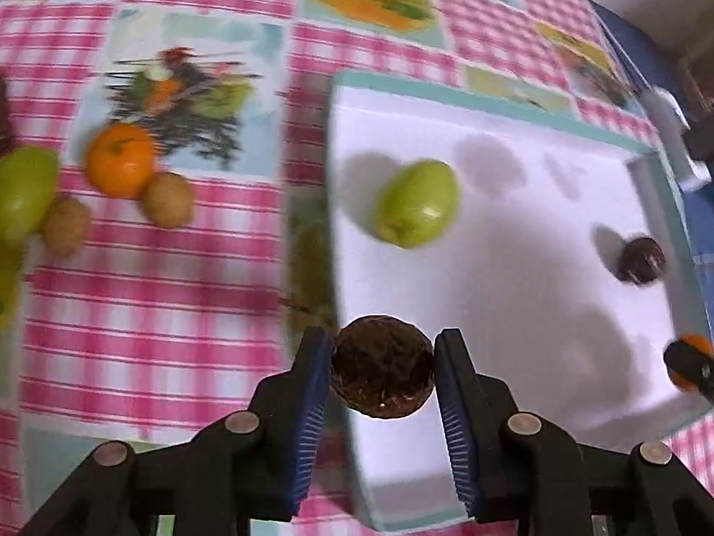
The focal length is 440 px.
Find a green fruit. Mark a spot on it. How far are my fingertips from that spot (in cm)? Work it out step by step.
Where the fingertips would meet: pixel (376, 338), depth ~ 13.1 cm
Green fruit: pixel (419, 201), depth ~ 20.6 cm
Forward = object depth - fingertip depth = 20.6 - 13.1 = 7.5 cm
Right of the fingertips ~ 2.0 cm
Down from the fingertips ~ -4.5 cm
Distance = sqrt(forward**2 + right**2 + down**2) = sqrt(7.5**2 + 2.0**2 + (-4.5)**2) = 9.0 cm
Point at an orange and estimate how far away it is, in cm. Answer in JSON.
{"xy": [119, 156], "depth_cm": 17.3}
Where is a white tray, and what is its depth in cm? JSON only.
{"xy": [555, 192], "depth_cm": 29.9}
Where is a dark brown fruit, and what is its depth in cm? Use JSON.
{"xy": [383, 361], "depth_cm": 11.6}
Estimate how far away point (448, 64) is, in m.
0.31
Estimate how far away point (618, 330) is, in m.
0.27
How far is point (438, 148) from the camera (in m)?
0.27
